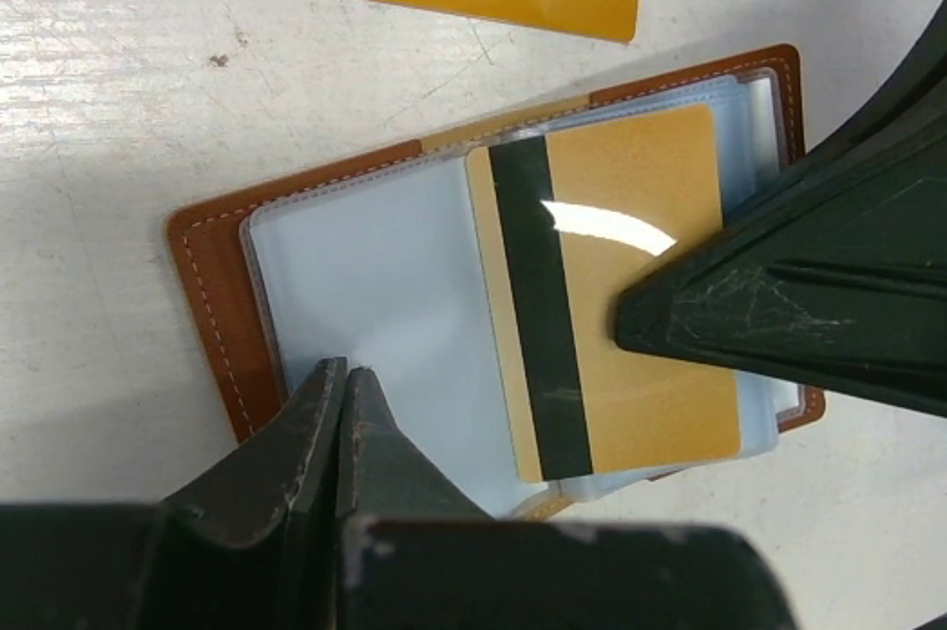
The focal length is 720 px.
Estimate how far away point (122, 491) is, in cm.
14.4
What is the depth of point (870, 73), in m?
0.217
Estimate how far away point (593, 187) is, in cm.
16.1
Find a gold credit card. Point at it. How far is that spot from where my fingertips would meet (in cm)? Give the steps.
Where the fingertips would meet: at (345, 381), depth ≈ 14.9 cm
Gold credit card: at (583, 209), depth ≈ 16.2 cm
Ahead = object depth − fingertip depth = 16.2 − 14.9 = 1.3 cm
Right of the fingertips ≈ 5.4 cm
Down from the fingertips ≈ -3.8 cm
Straight-line distance = √(ahead² + right² + down²) = √(1.3² + 5.4² + (-3.8)²) = 6.7 cm
